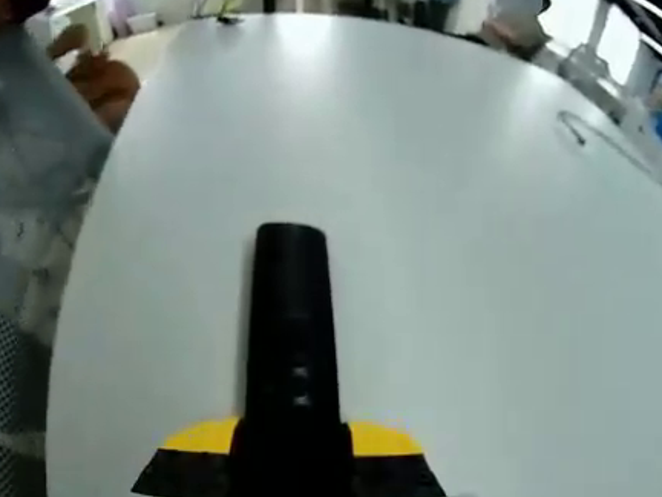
Relative to the camera, the black remote at x=294, y=359 sits at a depth of 113 mm.
Between the black remote at x=294, y=359 and pixel x=152, y=52, the distance is 3264 mm.
The range from the camera to pixel x=293, y=296 is 129 mm.
The estimated depth of pixel x=417, y=22 from the camera is 1855 mm.
